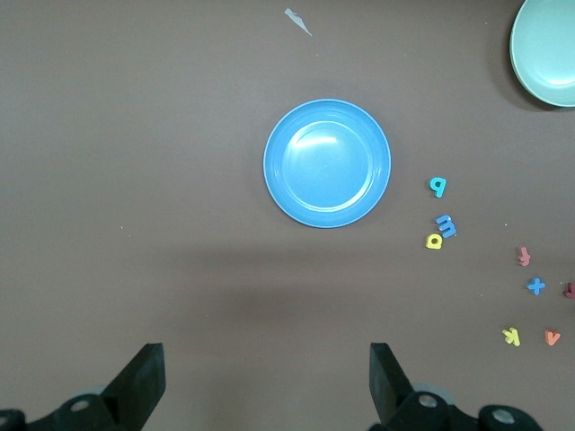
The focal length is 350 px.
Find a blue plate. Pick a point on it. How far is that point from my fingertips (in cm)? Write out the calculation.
Where the fingertips would meet: pixel (268, 351), depth ≈ 16.4 cm
Blue plate: pixel (326, 156), depth ≈ 55.2 cm
Ahead = object depth − fingertip depth = 55.2 − 16.4 = 38.8 cm
Right of the fingertips ≈ 6.8 cm
Down from the fingertips ≈ -16.2 cm
Distance = √(ahead² + right² + down²) = √(38.8² + 6.8² + (-16.2)²) = 42.6 cm
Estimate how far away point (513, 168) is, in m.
0.572
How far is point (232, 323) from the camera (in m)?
0.591
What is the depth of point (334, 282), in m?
0.588
